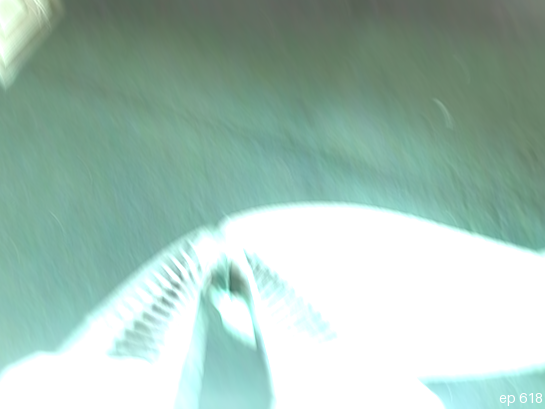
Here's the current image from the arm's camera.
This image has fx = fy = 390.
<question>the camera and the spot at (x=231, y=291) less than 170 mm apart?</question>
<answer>Yes.</answer>
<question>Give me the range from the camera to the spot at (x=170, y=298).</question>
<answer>Approx. 110 mm.</answer>
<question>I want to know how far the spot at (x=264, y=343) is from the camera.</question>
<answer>Approx. 91 mm.</answer>
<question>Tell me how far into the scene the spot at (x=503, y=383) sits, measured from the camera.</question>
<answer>Approx. 247 mm.</answer>
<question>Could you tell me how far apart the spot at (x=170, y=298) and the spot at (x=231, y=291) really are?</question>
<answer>Approx. 25 mm.</answer>
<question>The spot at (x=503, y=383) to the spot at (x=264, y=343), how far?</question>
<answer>Approx. 234 mm.</answer>
